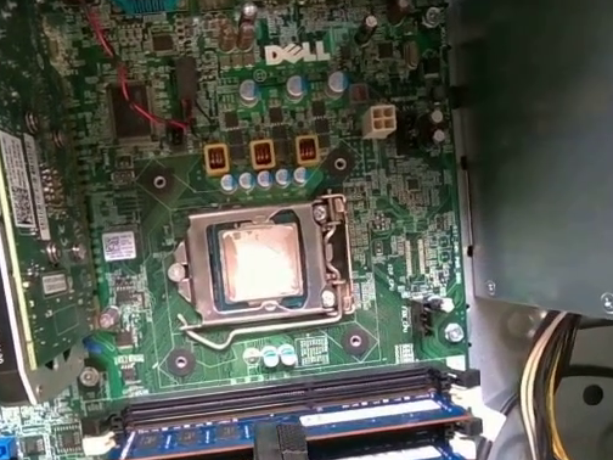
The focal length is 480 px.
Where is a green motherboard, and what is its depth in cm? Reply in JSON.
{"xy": [197, 155], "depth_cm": 19.6}
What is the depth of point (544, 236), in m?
0.166
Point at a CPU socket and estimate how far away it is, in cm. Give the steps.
Position in the image: (268, 269)
Opposite edges: (178, 285), (349, 262)
Size in the image = √((349 - 178)² + (285 - 262)²) = 173 px
Actual size ≈ 7.2 cm
Distance = focal length × actual size / size in the image = 480 × 7.2 / 173 = 20.0 cm
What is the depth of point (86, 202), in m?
0.196
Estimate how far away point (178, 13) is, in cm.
19.1
